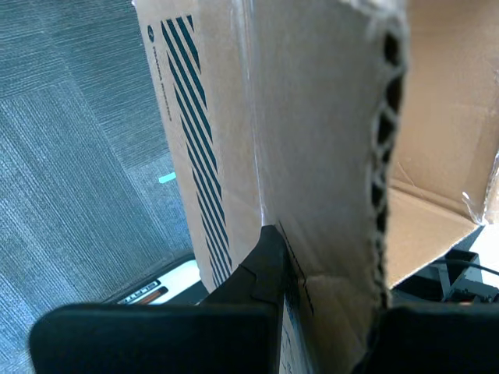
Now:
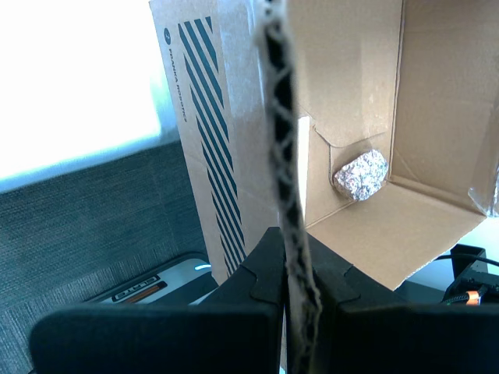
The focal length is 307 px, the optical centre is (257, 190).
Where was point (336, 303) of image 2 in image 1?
on the gripper
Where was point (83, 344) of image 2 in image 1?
on the gripper
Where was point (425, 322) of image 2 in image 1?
on the gripper
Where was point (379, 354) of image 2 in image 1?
on the gripper
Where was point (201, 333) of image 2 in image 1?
on the gripper
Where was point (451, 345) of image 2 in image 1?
on the gripper
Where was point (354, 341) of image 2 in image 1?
on the gripper
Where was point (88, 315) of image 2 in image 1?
on the gripper
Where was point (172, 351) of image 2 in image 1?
on the gripper
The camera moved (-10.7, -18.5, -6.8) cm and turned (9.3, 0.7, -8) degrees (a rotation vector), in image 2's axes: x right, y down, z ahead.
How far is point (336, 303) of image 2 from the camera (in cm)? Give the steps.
In image 1: it moves with the camera, so can't triangulate
Depth by eye ≈ 5.8 cm
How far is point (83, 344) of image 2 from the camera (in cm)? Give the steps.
In image 1: it moves with the camera, so can't triangulate
Depth by eye ≈ 3.5 cm
